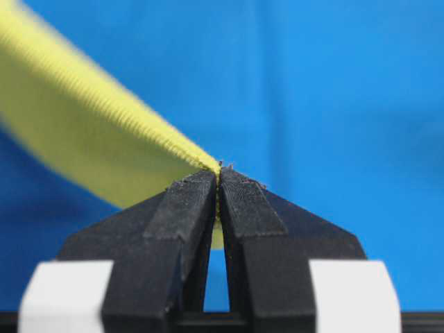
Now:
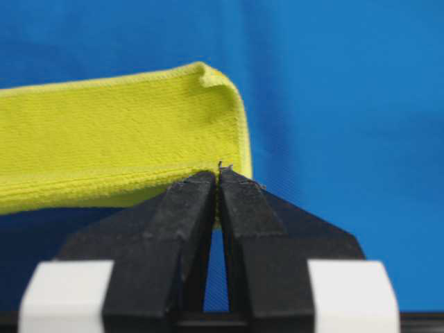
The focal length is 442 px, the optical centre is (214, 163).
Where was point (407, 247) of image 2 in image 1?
[349, 202]
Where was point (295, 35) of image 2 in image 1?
[293, 60]
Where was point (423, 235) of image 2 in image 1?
[359, 196]
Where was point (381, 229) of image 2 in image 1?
[334, 189]
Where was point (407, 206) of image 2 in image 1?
[352, 177]
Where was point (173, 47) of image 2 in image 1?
[212, 61]
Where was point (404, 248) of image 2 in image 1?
[347, 202]
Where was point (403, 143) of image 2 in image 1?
[354, 138]
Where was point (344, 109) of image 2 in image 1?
[320, 113]
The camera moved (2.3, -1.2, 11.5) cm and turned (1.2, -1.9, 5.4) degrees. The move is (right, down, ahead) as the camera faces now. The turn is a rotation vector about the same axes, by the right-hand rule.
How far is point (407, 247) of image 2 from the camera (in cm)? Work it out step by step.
Same point in image 1: (349, 202)
Lens distortion: small
With the camera's turn undone = (349, 202) rotated by (-1.2, 1.9, -5.4) degrees = (369, 198)
Disparity in y = 198 - 247 = -49 px
Pixels from centre = 198 - 163 = 35 px
Depth = (focal length · move down - pixels from centre · move ahead) / disparity = (442 · (-1.2) - 35 · 11.5) / (-49) = (-530.4 - 402.5) / (-49) = -932.9 / (-49) = 19.0 cm
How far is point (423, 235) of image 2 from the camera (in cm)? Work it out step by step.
Same point in image 1: (359, 196)
Lens distortion: small
With the camera's turn undone = (359, 196) rotated by (-1.2, 1.9, -5.4) degrees = (379, 191)
Disparity in x = 379 - 423 = -44 px
Pixels from centre = 379 - 214 = 165 px
Depth = (focal length · move right - pixels from centre · move ahead) / disparity = (442 · 2.3 - 165 · 11.5) / (-44) = (1016.6 - 1897.5) / (-44) = -880.9 / (-44) = 20.0 cm
